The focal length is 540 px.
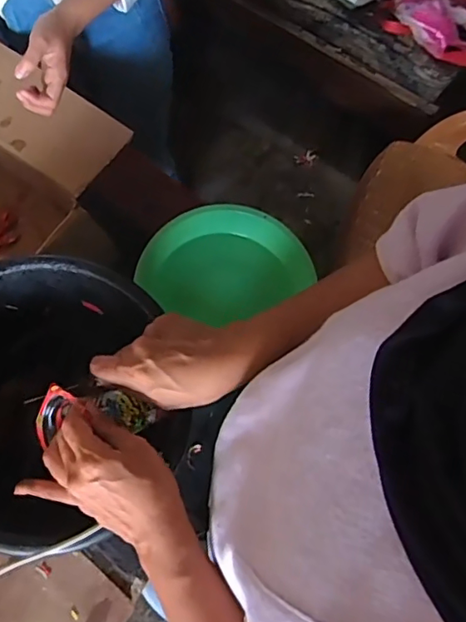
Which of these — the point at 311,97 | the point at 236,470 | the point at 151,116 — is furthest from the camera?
the point at 311,97

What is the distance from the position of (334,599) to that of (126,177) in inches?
26.50

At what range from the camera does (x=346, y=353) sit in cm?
31.3

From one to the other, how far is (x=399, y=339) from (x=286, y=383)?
108mm

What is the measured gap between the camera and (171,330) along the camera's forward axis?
1.544ft

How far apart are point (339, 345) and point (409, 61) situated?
4.118 ft

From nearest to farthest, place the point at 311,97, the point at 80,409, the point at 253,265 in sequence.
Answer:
the point at 80,409 < the point at 253,265 < the point at 311,97

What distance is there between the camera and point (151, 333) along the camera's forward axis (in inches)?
18.38

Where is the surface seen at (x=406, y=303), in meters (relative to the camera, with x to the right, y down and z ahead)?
(0.092, -0.006, 0.300)

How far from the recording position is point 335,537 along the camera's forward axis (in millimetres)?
268

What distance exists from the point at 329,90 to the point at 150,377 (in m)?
1.259

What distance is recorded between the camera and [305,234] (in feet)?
5.146

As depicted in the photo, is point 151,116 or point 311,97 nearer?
point 151,116

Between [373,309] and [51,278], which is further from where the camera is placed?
[51,278]

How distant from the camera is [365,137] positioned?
1513mm

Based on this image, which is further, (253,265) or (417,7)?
(417,7)

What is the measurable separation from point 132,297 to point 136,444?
156mm

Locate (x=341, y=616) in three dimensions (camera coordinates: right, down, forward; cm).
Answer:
(4.5, 12.9, 24.9)

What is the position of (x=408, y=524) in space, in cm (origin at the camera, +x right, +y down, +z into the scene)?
(7.2, 8.7, 24.2)

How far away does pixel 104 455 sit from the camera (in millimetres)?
424

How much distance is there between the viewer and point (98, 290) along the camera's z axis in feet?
1.874

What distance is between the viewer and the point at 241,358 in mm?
462

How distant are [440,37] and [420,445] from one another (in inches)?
52.36
